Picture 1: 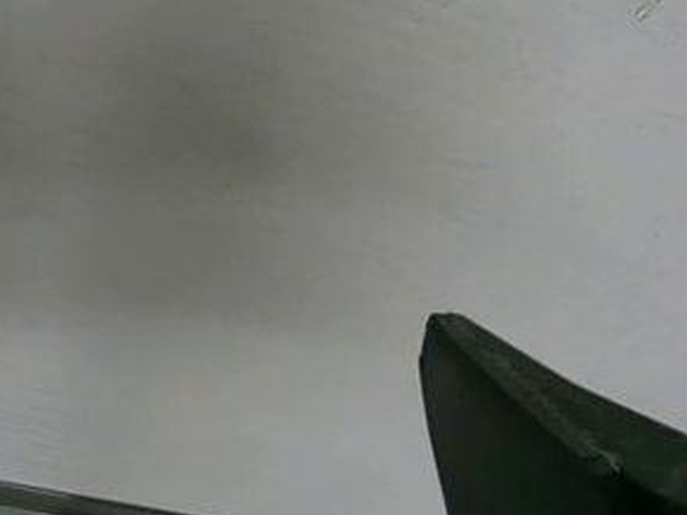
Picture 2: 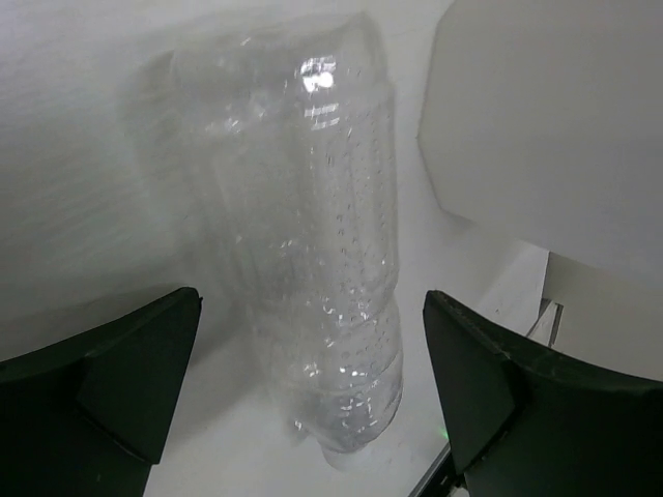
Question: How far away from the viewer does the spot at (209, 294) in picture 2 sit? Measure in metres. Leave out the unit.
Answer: 0.164

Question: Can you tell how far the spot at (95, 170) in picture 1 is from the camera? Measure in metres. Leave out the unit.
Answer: 0.211

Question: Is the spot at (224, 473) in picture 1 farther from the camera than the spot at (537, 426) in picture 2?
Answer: Yes.

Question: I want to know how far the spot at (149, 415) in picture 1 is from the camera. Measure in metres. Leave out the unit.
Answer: 0.270

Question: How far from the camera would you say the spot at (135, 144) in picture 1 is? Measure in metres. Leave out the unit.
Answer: 0.208

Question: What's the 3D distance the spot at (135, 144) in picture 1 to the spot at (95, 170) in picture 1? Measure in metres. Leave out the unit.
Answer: 0.012

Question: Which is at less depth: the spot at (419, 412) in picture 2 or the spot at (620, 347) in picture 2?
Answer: spot at (419, 412) in picture 2

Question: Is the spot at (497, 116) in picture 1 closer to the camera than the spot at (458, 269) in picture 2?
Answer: Yes.

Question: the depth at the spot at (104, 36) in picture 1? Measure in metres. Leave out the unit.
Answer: 0.189

